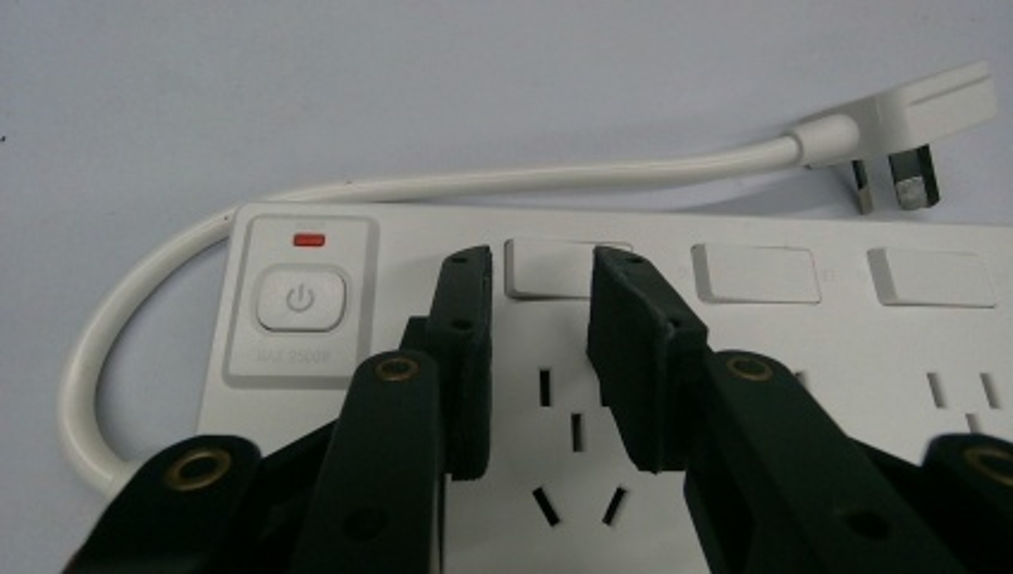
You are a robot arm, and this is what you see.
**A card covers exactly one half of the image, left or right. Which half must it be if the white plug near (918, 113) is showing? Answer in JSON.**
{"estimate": "left"}

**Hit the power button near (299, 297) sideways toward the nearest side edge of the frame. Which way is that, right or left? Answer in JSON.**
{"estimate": "left"}

